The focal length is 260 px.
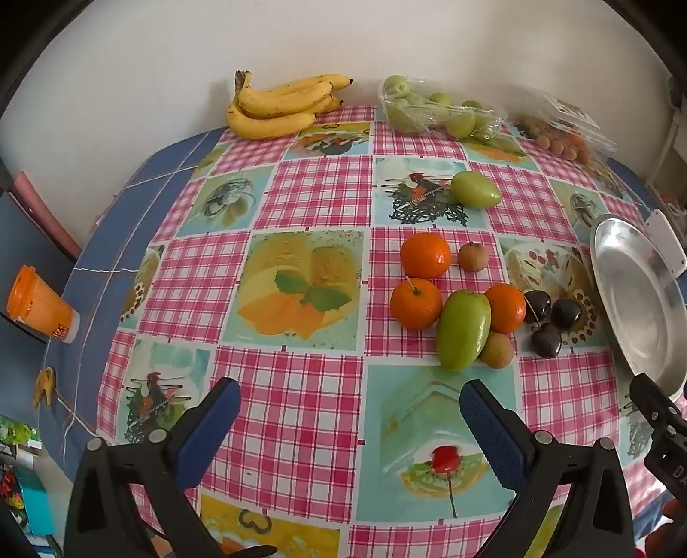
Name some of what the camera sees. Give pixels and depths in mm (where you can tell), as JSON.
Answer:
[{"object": "orange cup", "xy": [41, 304]}, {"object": "long green fruit", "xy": [463, 329], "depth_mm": 160}]

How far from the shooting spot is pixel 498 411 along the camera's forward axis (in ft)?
0.256

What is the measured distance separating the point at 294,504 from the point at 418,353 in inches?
5.67

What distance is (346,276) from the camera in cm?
22.4

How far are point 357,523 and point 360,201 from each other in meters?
0.289

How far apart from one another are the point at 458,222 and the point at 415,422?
189 mm

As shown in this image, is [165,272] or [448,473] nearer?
[448,473]

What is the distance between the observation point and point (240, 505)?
0.465 ft

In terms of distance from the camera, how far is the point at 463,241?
0.749 ft

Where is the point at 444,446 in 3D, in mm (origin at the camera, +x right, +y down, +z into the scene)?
(66, 99, 153)

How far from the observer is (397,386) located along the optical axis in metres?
0.178

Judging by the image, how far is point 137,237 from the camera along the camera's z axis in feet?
0.980

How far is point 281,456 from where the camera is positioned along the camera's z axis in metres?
0.160

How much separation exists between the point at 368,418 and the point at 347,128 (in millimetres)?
398

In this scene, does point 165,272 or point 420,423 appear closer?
point 420,423

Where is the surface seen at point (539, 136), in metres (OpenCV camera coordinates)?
(0.330, -0.286, 0.297)

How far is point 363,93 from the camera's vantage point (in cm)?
37.4

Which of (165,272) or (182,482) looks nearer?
(182,482)
